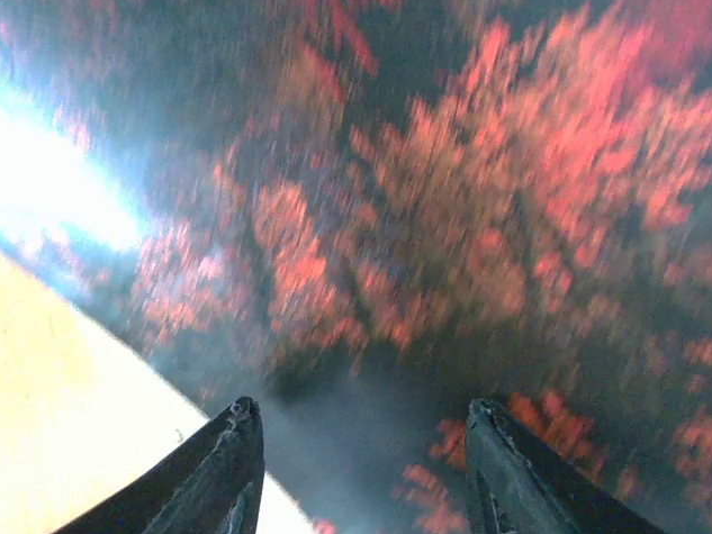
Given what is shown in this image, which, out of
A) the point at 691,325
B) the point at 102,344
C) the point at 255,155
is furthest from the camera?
the point at 102,344

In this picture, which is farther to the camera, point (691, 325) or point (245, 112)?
point (245, 112)

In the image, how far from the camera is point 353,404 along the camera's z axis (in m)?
0.106

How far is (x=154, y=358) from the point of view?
0.124m

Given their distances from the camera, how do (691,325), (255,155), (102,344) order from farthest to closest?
1. (102,344)
2. (255,155)
3. (691,325)

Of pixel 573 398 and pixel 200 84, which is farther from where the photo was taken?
pixel 200 84

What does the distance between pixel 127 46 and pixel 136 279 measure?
64 mm

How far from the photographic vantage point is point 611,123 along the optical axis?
8.5 centimetres

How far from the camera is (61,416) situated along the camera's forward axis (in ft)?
0.455

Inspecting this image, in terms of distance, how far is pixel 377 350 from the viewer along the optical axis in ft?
0.338

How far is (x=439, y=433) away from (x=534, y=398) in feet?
0.074

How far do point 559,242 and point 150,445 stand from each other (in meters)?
0.122

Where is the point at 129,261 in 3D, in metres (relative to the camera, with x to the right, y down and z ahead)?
(-0.064, -0.002, 0.124)

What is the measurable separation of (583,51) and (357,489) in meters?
0.109

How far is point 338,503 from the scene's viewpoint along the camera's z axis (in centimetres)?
10.9

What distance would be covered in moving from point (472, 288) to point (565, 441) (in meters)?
0.037

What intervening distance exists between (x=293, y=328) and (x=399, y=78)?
0.209 ft

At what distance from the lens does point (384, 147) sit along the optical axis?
99 millimetres

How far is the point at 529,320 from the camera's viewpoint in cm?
9.2

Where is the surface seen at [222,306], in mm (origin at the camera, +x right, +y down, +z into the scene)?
(-35, 10, 115)

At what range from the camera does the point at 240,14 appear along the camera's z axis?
0.108 m

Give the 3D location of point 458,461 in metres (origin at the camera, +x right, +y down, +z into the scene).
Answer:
(0.023, 0.044, 0.099)

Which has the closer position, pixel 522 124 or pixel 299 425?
pixel 522 124
